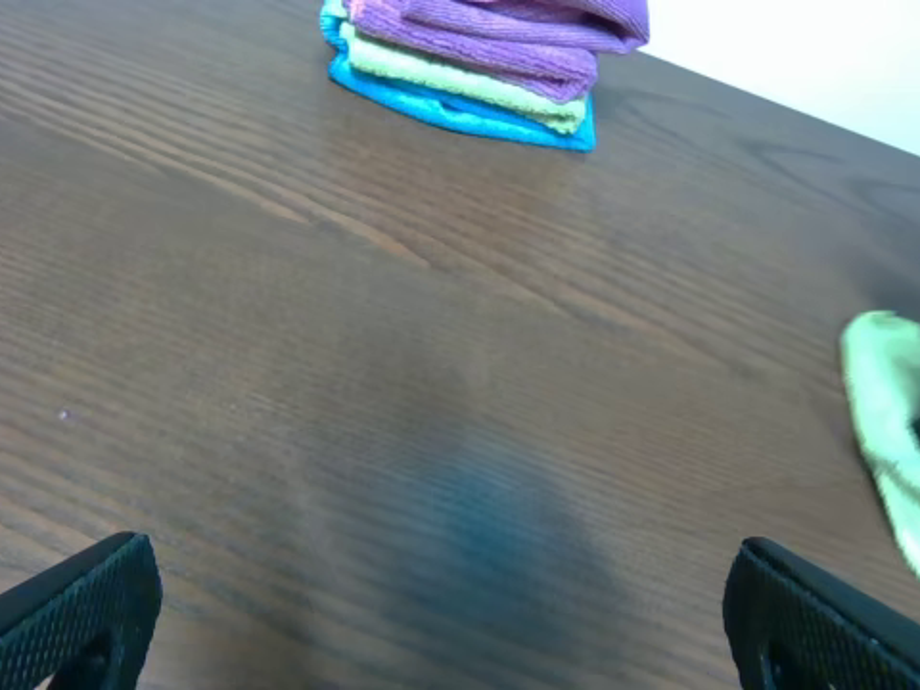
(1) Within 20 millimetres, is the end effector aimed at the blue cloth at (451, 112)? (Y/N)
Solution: N
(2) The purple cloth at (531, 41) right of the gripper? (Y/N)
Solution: Y
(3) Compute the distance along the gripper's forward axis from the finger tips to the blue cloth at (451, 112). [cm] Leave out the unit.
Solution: 33.2
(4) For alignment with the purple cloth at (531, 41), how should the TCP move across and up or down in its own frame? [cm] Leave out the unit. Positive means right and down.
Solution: 5.5, -7.3
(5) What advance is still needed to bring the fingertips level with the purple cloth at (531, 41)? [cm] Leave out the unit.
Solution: 32.2
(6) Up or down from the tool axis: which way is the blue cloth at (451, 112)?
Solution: up
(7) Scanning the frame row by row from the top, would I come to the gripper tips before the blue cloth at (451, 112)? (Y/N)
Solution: N
